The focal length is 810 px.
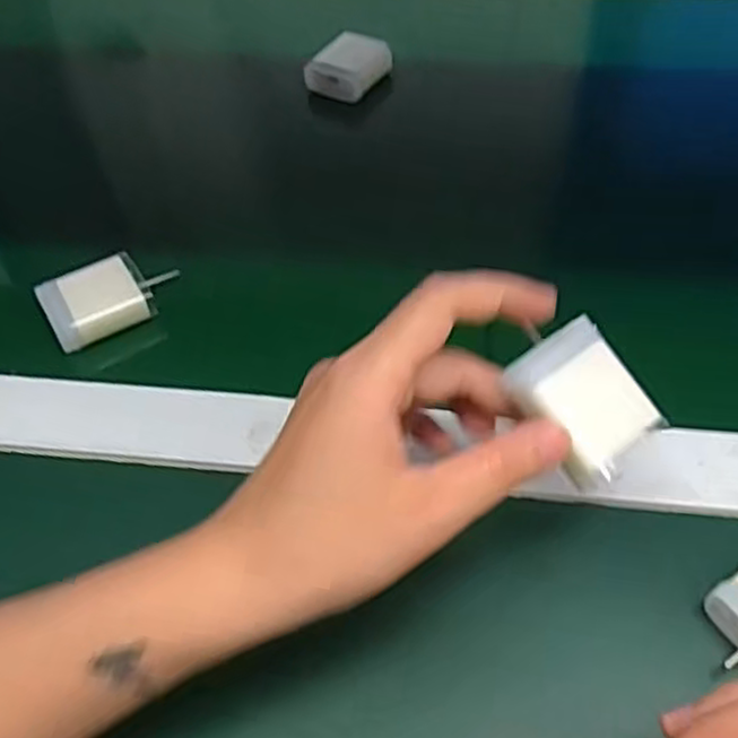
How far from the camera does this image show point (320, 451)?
0.252 m

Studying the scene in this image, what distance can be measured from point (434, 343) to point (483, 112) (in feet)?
7.233

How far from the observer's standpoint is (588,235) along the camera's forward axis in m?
2.585

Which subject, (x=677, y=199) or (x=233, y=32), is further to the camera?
(x=677, y=199)

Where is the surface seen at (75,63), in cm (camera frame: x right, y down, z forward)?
(-63.3, -65.7, 174.4)

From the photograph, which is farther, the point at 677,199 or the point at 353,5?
the point at 677,199

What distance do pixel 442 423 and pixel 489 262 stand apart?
234.8 centimetres

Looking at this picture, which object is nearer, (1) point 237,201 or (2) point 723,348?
(1) point 237,201

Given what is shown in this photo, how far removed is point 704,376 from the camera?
2664 mm

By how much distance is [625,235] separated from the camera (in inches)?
98.98

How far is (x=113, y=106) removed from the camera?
71.99 inches

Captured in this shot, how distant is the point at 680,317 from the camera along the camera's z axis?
260.8 centimetres

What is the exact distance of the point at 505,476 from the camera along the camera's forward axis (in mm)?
263

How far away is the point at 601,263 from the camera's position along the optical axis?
2.611 m

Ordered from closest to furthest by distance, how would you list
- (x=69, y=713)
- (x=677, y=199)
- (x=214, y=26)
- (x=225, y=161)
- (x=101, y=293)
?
1. (x=69, y=713)
2. (x=101, y=293)
3. (x=214, y=26)
4. (x=225, y=161)
5. (x=677, y=199)

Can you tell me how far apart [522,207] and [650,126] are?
1.437 feet

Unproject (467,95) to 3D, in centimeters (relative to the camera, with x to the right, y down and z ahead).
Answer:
(28.2, -78.5, 231.5)

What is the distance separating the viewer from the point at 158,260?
6.790 feet

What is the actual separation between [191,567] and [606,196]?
7.749 ft

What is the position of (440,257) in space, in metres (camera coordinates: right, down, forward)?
(0.226, -0.355, 2.568)

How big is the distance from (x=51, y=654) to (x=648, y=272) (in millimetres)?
2555

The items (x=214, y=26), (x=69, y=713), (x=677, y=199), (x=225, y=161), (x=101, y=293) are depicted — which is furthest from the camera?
(x=677, y=199)

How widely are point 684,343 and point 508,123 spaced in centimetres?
95.0
